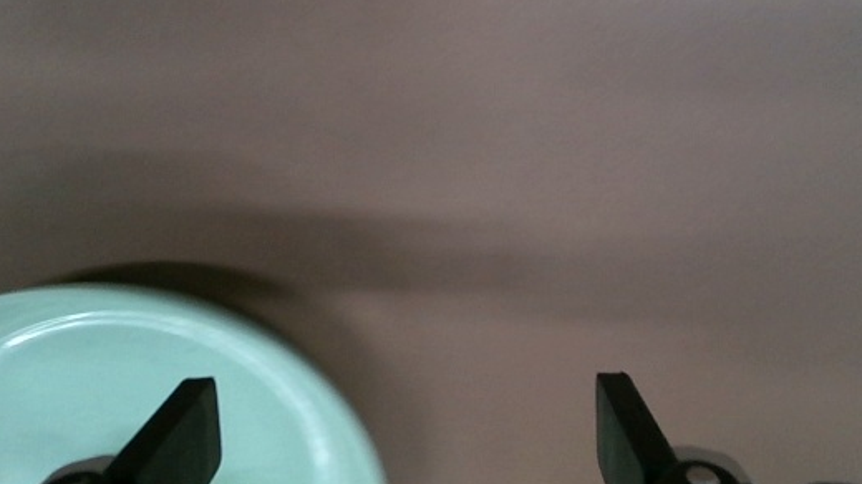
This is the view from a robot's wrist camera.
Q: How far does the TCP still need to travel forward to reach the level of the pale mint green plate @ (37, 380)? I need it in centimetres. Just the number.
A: 6.7
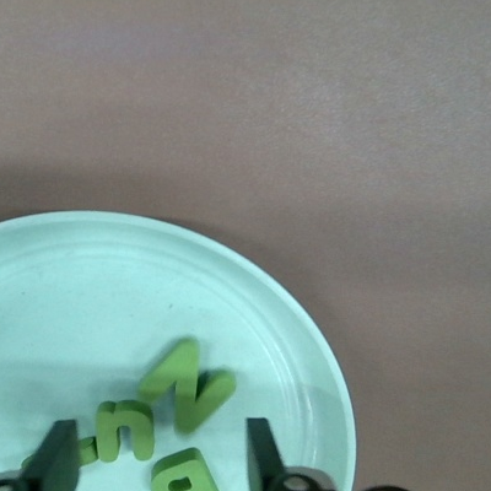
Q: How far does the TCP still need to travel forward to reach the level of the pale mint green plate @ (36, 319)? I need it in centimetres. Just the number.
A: 3.1
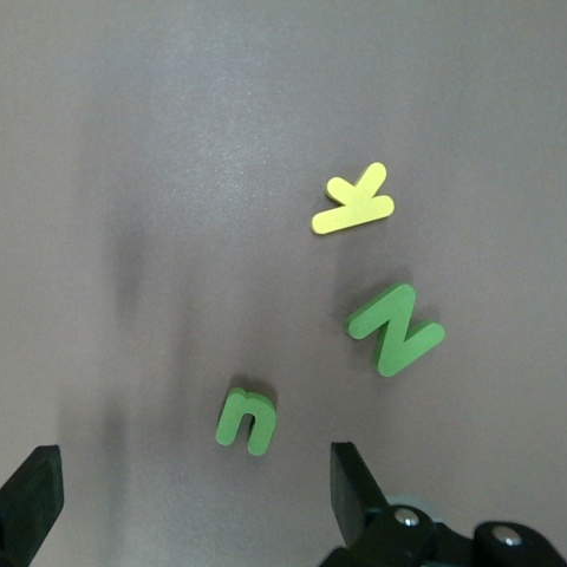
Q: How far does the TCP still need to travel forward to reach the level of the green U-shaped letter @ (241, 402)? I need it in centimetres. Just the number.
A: 3.1
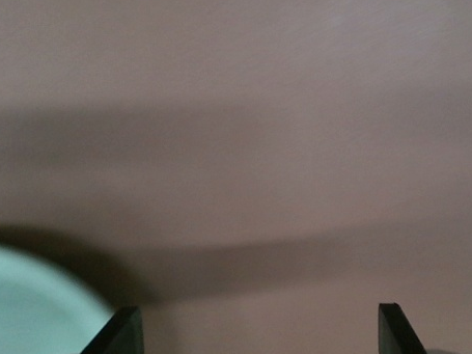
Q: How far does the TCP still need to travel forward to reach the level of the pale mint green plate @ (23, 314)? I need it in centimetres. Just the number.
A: 5.7
